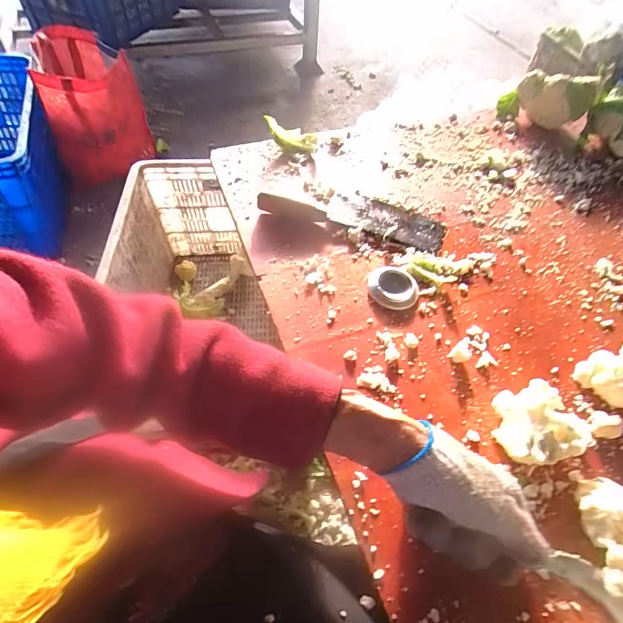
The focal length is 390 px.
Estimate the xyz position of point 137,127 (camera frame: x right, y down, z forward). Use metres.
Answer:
(-0.497, -0.524, 1.122)

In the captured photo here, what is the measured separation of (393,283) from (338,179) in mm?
220

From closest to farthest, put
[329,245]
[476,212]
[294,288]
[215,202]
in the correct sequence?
[294,288], [329,245], [476,212], [215,202]

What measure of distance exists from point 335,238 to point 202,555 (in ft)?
1.283

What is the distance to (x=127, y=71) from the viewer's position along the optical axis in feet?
3.318

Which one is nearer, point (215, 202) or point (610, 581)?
point (610, 581)

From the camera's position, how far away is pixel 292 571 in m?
0.323

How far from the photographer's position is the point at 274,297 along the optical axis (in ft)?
1.573

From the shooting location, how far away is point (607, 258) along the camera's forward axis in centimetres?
54.3

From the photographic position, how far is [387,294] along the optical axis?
18.84 inches

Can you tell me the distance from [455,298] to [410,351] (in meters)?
0.104

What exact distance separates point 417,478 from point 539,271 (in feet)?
1.231

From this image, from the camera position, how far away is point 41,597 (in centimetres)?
15.1

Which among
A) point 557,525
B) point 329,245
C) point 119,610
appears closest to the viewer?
point 119,610

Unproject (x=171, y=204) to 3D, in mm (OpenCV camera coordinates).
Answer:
(-309, -236, 867)

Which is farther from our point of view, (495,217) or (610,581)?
(495,217)

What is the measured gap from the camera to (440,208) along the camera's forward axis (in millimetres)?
594

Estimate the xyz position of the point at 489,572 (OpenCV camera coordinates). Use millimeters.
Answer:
(142, 209, 314)

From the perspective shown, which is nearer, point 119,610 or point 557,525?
point 119,610

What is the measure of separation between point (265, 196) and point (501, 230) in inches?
13.64

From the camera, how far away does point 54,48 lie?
109.5 centimetres

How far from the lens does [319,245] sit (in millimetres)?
534

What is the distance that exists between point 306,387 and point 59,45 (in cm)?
131.9
